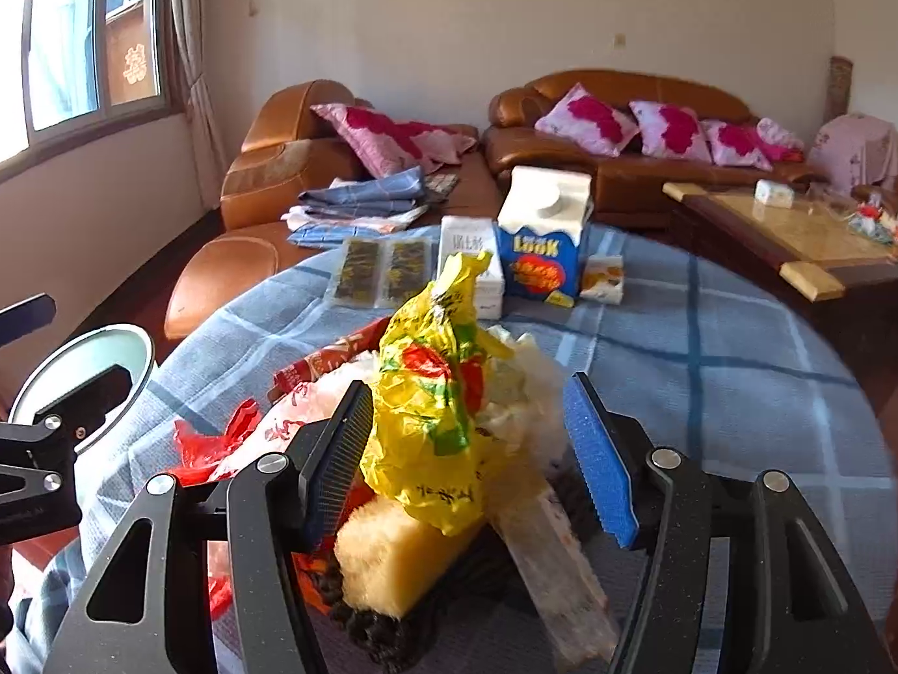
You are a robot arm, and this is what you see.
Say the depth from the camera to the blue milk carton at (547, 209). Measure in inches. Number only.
12
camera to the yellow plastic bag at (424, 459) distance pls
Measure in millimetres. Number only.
112
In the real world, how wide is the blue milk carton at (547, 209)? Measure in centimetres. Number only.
8
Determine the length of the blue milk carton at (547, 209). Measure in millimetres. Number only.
114
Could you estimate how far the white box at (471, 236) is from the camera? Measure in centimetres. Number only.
39
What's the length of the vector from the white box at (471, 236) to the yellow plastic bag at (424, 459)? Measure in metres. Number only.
0.29
